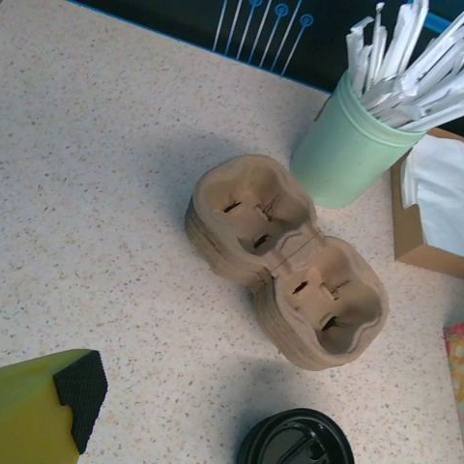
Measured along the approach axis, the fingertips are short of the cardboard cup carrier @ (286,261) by 22.2 centimetres.
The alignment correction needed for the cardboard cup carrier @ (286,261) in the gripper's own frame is 0.1 centimetres left and 10.5 centimetres down.
